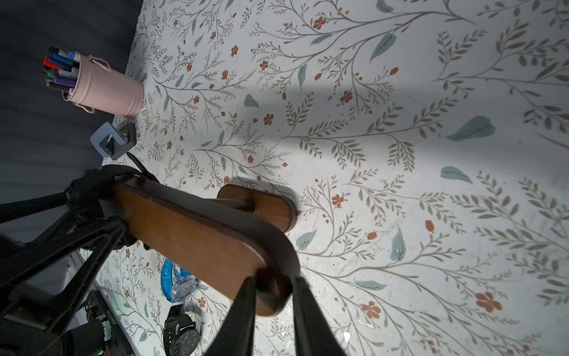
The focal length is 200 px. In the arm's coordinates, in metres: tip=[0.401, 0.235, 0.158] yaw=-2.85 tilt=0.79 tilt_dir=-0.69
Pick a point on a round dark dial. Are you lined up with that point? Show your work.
Round dark dial: pixel (186, 343)
Spot straight below the gripper: (277, 288)
Error right in the image ≈ -0.228 m
Error up in the image ≈ -0.149 m
Image right, in the arm's axes = (cos(yaw), sin(yaw)) = (cos(-2.85), sin(-2.85)) = (-0.958, -0.287)
Image up, in the arm's axes = (-sin(yaw), cos(yaw)) = (0.287, -0.958)
Move = error right × image right + error up × image up = -0.228 × (-0.958, -0.287) + (-0.149) × (0.287, -0.958) = (0.176, 0.208) m
Target = tip + move = (0.401, 0.235) + (0.176, 0.208) = (0.577, 0.443) m
Distance to move = √(0.176² + 0.208²) = 0.272 m
Lined up (within 0.02 m)? 0.272 ≥ 0.02, so no
